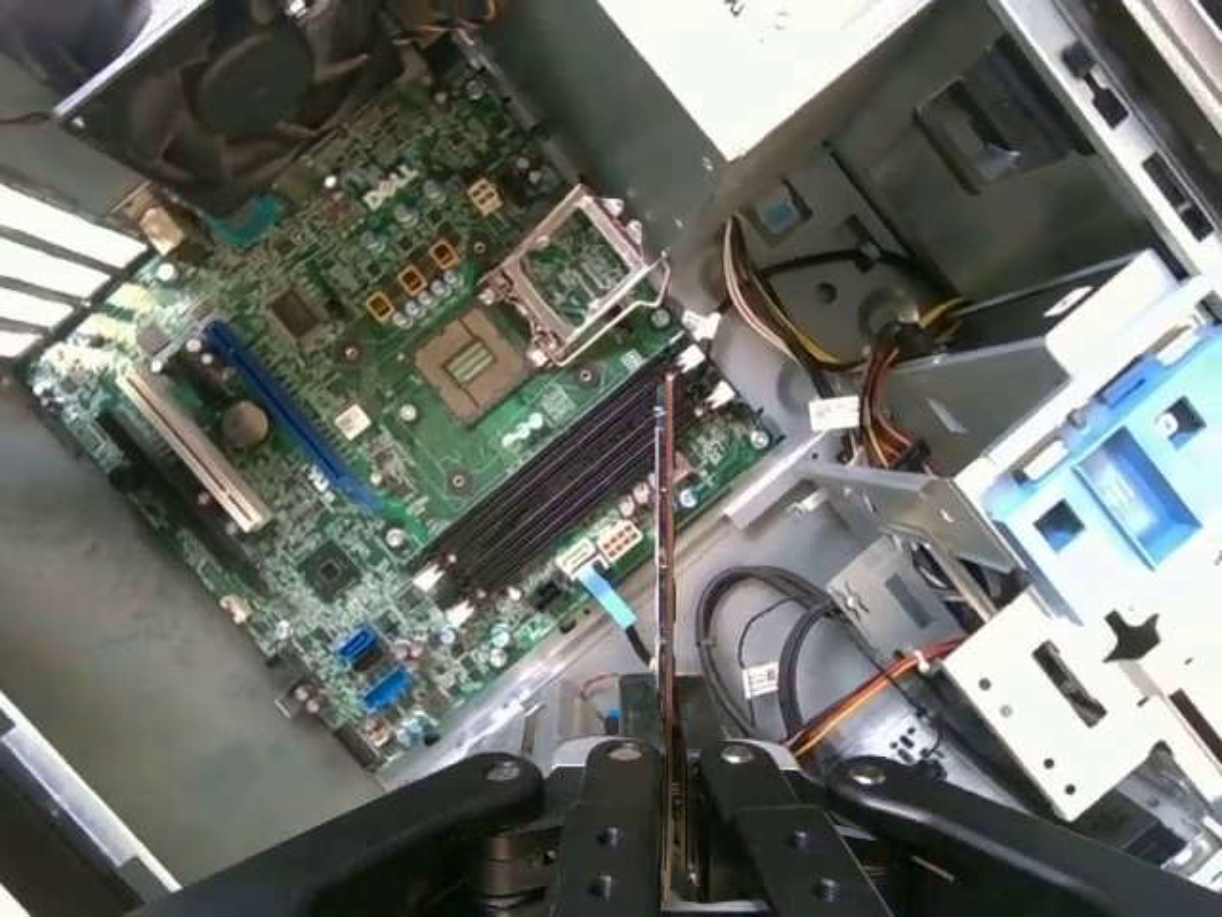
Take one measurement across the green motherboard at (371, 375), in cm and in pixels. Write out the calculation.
Physical size ≈ 23.0 cm
Endpoints: (246, 218), (567, 621)
Size in the image = √((567 - 246)² + (621 - 218)²) = 515 px
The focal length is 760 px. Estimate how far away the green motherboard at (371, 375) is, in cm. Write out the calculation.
Distance = focal length · physical size / size in the image = 760 · 23.0 / 515 = 33.9 cm
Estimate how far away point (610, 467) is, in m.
0.342
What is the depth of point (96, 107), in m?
0.199
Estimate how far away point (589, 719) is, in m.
0.340
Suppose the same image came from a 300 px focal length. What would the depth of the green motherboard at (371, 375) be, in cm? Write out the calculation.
Distance = focal length · physical size / size in the image = 300 · 23.0 / 515 = 13.4 cm
